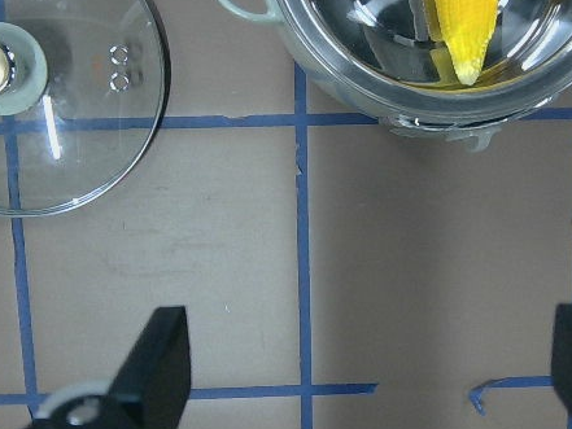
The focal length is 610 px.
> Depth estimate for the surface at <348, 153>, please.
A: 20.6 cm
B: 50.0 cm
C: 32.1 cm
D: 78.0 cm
B: 50.0 cm
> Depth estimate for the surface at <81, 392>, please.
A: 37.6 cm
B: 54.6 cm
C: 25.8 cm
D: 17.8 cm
B: 54.6 cm
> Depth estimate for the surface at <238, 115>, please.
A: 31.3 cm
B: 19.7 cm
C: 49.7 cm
C: 49.7 cm
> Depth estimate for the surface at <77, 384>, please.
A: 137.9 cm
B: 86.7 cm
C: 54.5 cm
C: 54.5 cm
